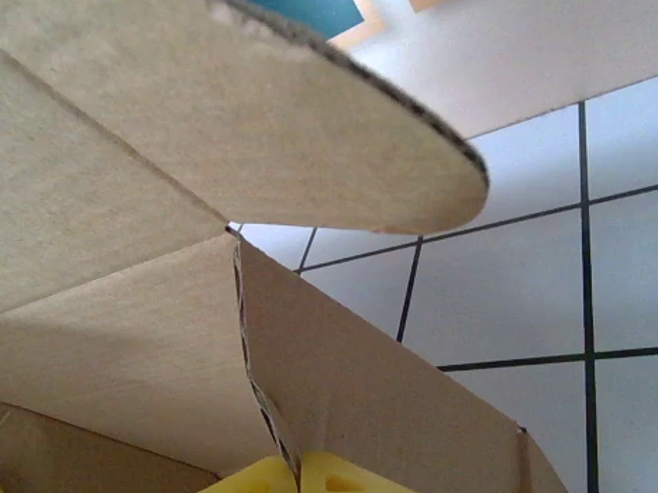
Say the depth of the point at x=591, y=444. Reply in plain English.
Around 23 cm.
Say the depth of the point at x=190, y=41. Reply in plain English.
Around 5 cm.
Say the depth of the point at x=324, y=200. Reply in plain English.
Around 7 cm.
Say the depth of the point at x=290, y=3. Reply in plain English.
Around 38 cm.
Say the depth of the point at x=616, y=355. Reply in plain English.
Around 25 cm.
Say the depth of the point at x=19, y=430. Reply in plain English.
Around 19 cm.
